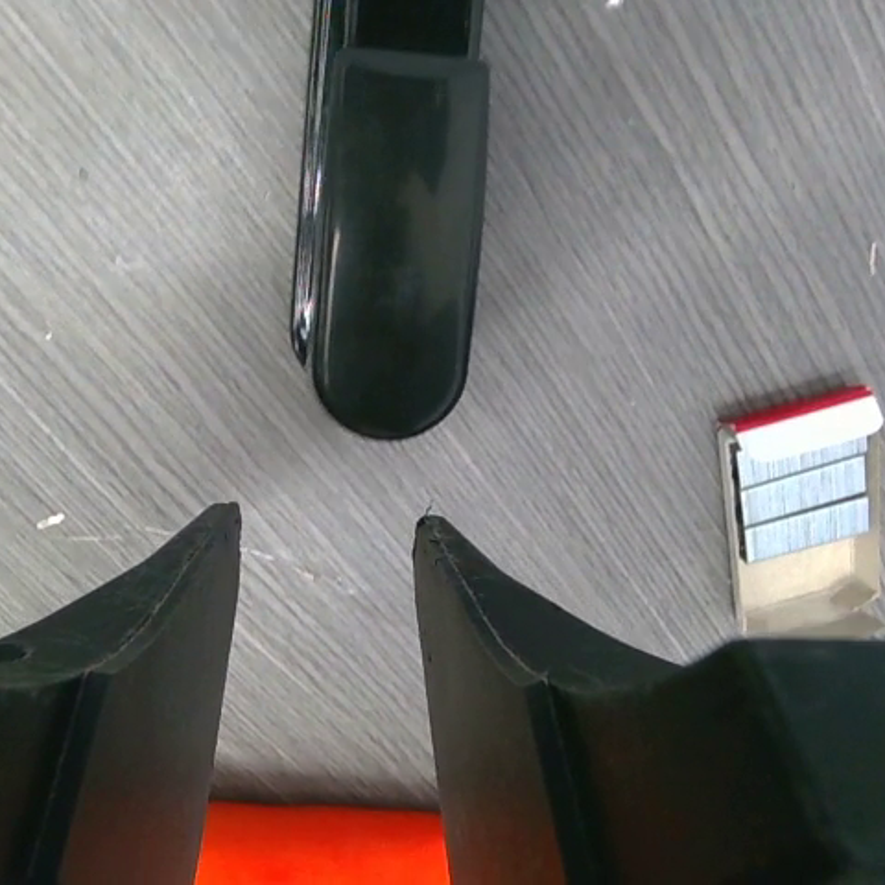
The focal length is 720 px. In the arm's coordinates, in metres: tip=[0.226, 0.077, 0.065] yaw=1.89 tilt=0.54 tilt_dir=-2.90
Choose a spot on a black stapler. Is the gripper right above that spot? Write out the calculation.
Black stapler: pixel (395, 137)
Where the gripper would land: (319, 443)
Gap right in the picture ≈ 0.011 m
Gap up in the picture ≈ 0.074 m
Picture right, in the arm's axes = (cos(yaw), sin(yaw)) = (cos(1.89), sin(1.89)) = (-0.314, 0.949)
Picture up, in the arm's axes = (-sin(yaw), cos(yaw)) = (-0.949, -0.314)
Move = gap right × picture right + gap up × picture up = 0.011 × (-0.314, 0.949) + 0.074 × (-0.949, -0.314) = (-0.074, -0.013) m
Goal = tip + move = (0.226, 0.077) + (-0.074, -0.013) = (0.152, 0.064) m
Length of the move = √((-0.074)² + (-0.013)²) = 0.075 m
Lined up (within 0.02 m)? 0.075 ≥ 0.02, so no
